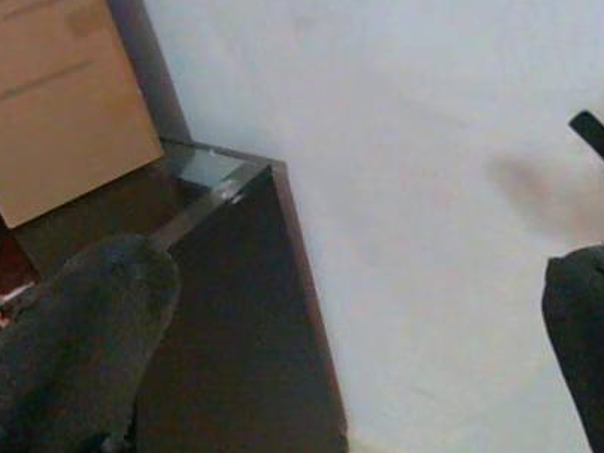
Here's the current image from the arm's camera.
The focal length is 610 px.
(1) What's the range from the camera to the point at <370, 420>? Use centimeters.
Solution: It's about 84cm away.
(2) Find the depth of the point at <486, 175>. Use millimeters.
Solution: I'd estimate 472mm.
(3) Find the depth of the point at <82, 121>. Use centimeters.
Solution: Roughly 57cm from the viewpoint.
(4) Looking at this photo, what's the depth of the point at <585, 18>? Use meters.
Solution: Roughly 0.36m from the viewpoint.
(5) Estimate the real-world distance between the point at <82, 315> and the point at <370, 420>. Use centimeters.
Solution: Just about 82cm.
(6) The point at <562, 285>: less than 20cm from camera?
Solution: Yes.
